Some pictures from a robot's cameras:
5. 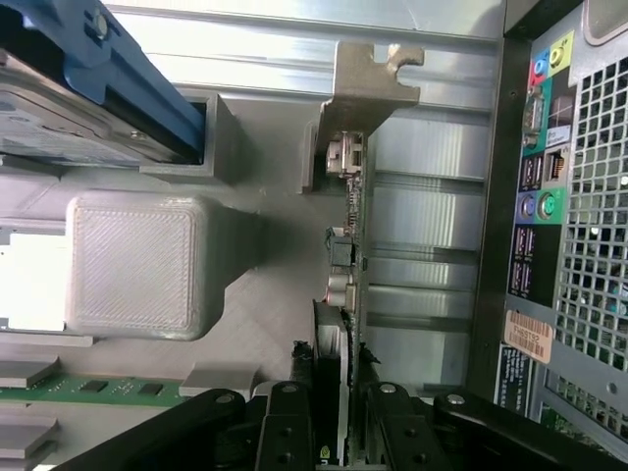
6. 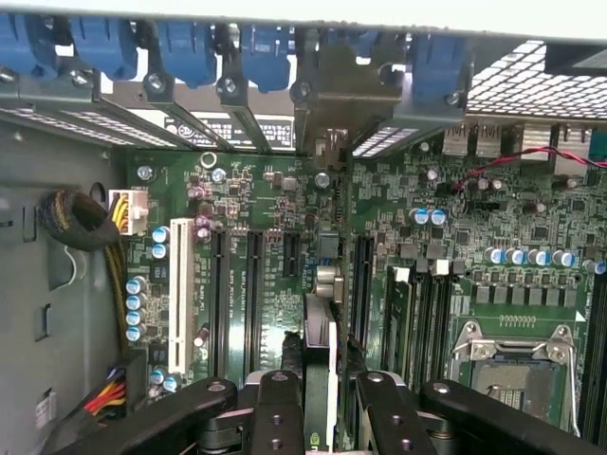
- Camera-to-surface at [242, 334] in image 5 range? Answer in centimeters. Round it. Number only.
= 22
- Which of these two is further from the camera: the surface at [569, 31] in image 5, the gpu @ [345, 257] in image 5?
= surface at [569, 31] in image 5
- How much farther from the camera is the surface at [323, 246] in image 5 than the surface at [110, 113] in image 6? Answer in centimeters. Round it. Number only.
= 10
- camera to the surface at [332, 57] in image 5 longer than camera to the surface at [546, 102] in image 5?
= Yes
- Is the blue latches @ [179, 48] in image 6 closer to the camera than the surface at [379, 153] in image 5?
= Yes
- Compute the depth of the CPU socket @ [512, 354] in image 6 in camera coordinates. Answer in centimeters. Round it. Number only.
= 22
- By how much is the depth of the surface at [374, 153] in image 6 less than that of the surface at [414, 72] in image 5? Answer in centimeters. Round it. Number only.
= 3
